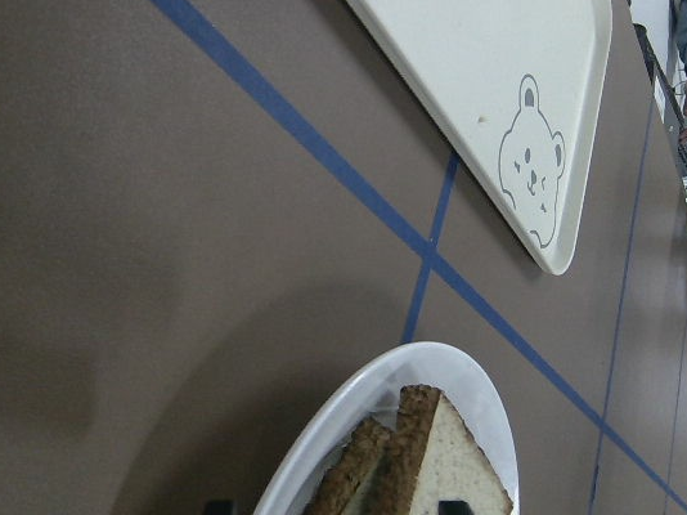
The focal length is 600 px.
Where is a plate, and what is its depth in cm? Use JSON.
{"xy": [439, 366], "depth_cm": 26.0}
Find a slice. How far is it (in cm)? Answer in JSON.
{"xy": [344, 489], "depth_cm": 22.3}
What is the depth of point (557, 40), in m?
0.456
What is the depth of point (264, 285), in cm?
22.3
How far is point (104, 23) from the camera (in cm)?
17.1
